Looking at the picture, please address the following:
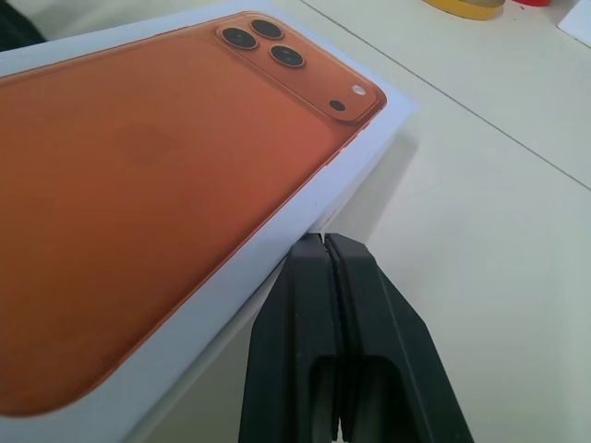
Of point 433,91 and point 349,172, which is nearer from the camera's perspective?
point 349,172

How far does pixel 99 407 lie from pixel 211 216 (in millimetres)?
46

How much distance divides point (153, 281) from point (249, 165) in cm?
4.3

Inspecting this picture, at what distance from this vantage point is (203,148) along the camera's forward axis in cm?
10.4

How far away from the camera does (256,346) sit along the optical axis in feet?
0.206

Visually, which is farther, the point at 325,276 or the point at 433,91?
the point at 433,91

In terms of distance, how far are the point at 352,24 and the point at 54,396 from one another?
27.6 centimetres

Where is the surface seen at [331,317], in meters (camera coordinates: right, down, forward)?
(0.007, 0.017, 0.064)

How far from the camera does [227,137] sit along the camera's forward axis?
4.30 inches

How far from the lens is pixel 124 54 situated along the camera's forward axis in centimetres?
11.8

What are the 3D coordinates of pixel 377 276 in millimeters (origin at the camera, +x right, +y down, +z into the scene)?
(17, 11, 74)

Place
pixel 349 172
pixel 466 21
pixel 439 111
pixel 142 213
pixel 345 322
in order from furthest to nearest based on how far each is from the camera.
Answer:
1. pixel 466 21
2. pixel 439 111
3. pixel 349 172
4. pixel 142 213
5. pixel 345 322

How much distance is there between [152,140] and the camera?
10.0 centimetres

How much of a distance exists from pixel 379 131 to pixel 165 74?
0.077 meters

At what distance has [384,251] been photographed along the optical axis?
0.500 feet

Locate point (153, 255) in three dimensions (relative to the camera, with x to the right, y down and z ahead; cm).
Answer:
(-3.0, 0.8, 8.1)

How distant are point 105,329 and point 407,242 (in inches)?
4.88

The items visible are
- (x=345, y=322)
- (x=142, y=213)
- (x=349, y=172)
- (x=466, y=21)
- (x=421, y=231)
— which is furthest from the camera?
(x=466, y=21)

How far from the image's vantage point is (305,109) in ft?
0.427

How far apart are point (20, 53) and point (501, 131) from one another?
0.804 ft

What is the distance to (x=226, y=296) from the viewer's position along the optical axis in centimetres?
8.0

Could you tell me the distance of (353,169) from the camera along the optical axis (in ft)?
0.386

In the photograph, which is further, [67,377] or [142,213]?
[142,213]
